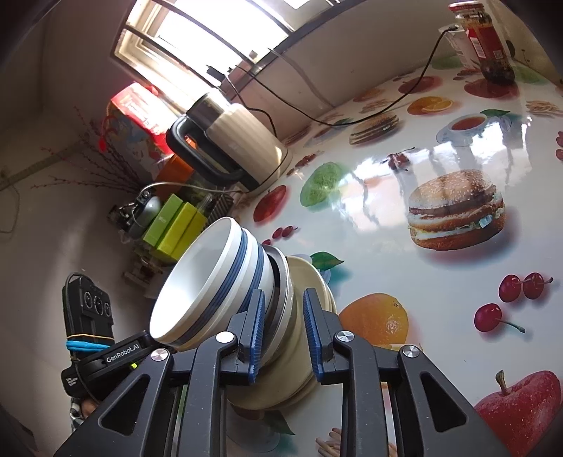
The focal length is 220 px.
Question: Let me know the depth of the cream electric kettle at pixel (239, 141). A rough figure will do.
Answer: 383 millimetres

Question: Depth estimate for the surface at (407, 308), please. A rough figure will do.
Answer: 130 millimetres

Question: Camera distance of the dark-rimmed plate at pixel (282, 271)? A rough figure will do.
Answer: 150 millimetres

Question: What distance is the surface at (316, 355) from the camera at? A rough figure will do.
Answer: 72 millimetres

Question: Tell me how far it is between the cream electric kettle at pixel (239, 141) and the dark-rimmed plate at pixel (282, 271). A rough figure will do.
Answer: 324 millimetres

